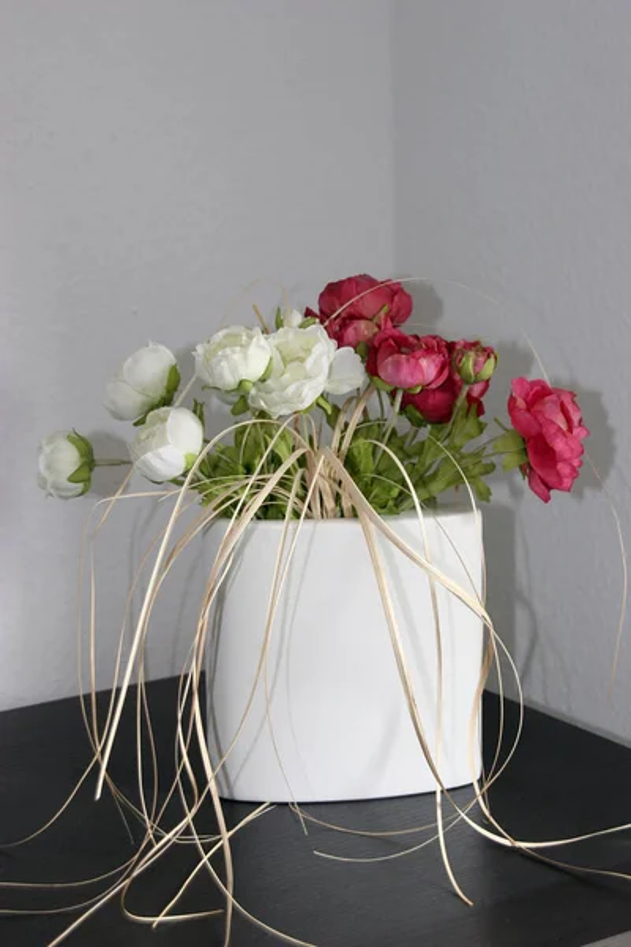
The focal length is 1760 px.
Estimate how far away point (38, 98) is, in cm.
112.8
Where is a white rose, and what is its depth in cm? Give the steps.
Location: (294, 371)
Edge pixels: (268, 414), (321, 325)
Size in pixels = √((321 - 268)² + (414 - 325)²) = 104 px
True size ≈ 5.1 cm
Depth = focal length · true size / size in pixels = 1760 · 5.1 / 104 = 86.3 cm
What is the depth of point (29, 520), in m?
1.158
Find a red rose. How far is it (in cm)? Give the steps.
Location: (548, 434)
Edge pixels: (535, 381), (562, 490)
Size in pixels = √((562 - 535)² + (490 - 381)²) = 112 px
True size ≈ 5.7 cm
Depth = focal length · true size / size in pixels = 1760 · 5.7 / 112 = 89.6 cm
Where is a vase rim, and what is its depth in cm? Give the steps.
Location: (355, 520)
Edge pixels: (216, 520), (478, 510)
Size in pixels = √((478 - 216)² + (520 - 510)²) = 262 px
True size ≈ 14.1 cm
Depth = focal length · true size / size in pixels = 1760 · 14.1 / 262 = 94.7 cm
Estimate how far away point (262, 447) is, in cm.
93.5
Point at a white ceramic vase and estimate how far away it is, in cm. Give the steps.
Location: (343, 665)
Edge pixels: (248, 797), (453, 510)
Size in pixels = √((453 - 248)² + (797 - 510)²) = 353 px
True size ≈ 18.3 cm
Depth = focal length · true size / size in pixels = 1760 · 18.3 / 353 = 91.2 cm
